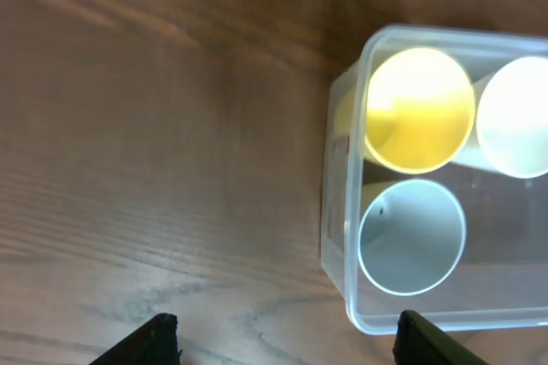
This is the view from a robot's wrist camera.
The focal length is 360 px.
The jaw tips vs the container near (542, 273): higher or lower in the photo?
Lower.
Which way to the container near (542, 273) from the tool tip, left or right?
right
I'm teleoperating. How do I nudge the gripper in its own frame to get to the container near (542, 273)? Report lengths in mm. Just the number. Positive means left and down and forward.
-270, 156, 229
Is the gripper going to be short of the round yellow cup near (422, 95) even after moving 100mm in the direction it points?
Yes.
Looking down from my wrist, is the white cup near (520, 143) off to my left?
No.
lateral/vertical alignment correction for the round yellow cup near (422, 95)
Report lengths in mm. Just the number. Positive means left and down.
-110, -23
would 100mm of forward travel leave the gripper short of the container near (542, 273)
Yes.
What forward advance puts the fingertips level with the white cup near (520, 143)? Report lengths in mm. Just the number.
173
